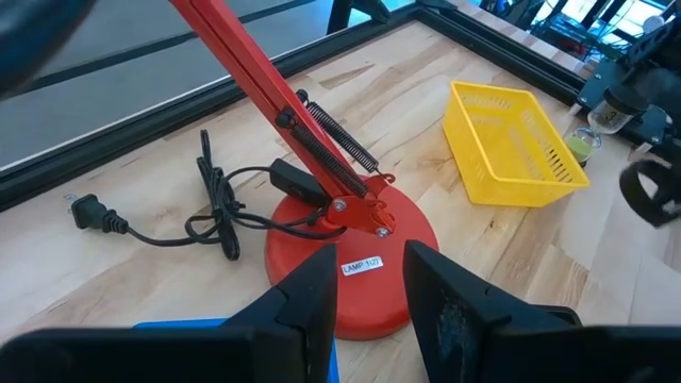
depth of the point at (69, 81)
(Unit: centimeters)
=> It's 154.5 centimeters away.
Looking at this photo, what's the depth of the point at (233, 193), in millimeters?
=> About 313 millimeters.
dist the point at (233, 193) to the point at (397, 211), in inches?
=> The distance is about 5.9 inches.
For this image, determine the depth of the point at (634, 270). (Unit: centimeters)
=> It's roughly 35.7 centimeters from the lens.
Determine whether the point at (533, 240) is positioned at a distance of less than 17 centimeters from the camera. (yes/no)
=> no
